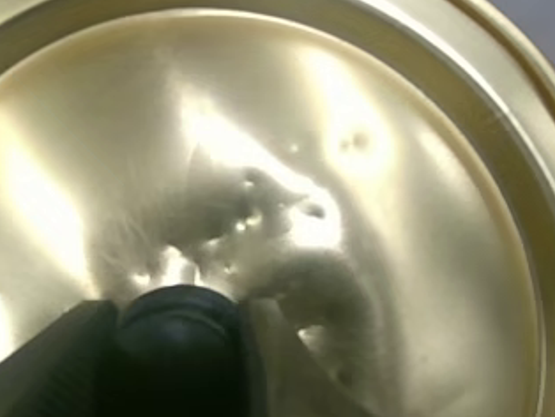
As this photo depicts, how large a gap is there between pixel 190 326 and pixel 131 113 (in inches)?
1.98

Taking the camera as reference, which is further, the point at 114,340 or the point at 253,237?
the point at 253,237

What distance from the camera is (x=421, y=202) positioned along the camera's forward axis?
0.142m

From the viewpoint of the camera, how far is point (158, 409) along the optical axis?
0.382ft

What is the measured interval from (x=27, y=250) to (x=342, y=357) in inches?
2.70

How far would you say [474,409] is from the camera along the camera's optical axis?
0.140 metres

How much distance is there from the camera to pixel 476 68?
0.132 meters

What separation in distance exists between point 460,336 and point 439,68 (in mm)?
54

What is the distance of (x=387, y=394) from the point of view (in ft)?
0.462

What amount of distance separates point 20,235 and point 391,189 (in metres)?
0.078

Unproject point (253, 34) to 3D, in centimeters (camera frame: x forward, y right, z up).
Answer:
(14.2, -0.5, 3.7)

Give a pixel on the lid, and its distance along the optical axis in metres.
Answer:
(202, 140), 0.143 metres

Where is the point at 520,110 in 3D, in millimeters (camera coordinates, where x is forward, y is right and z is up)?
(132, 46, 19)

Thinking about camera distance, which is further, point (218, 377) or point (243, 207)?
point (243, 207)

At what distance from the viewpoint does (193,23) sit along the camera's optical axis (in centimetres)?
14.2

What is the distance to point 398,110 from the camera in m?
0.141

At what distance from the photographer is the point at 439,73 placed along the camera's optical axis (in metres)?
0.135
